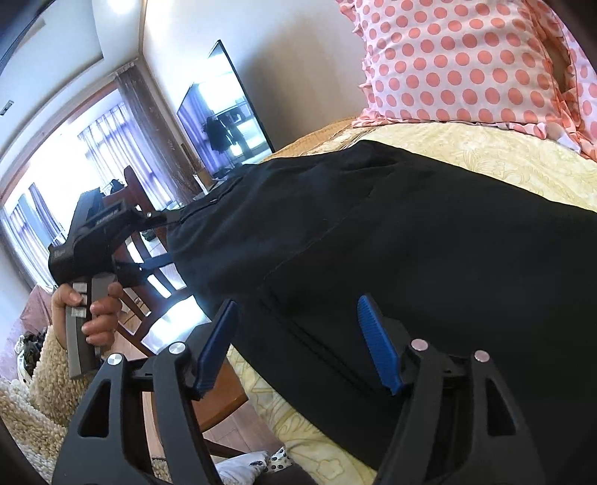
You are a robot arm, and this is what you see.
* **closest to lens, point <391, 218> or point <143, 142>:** Point <391, 218>
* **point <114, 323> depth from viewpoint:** 17.8 centimeters
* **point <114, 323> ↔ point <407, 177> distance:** 33.8 centimeters
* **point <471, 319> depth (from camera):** 9.0 centimeters
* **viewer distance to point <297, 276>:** 15.5 centimeters
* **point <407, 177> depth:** 19.6 centimeters
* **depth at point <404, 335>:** 7.7 centimeters
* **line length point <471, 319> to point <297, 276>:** 11.3 centimeters
